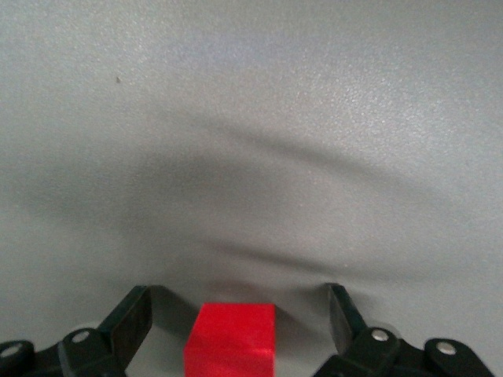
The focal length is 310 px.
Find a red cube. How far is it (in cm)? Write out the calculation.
Pixel: (231, 339)
Edges: (189, 340), (274, 340)
Size in the image = 274 - 189 = 85 px
Actual size ≈ 3.5 cm
Depth = focal length * actual size / size in the image = 310 * 3.5 / 85 = 12.8 cm
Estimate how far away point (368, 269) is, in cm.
14.4
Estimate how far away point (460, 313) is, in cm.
14.5
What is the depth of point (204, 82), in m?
0.135
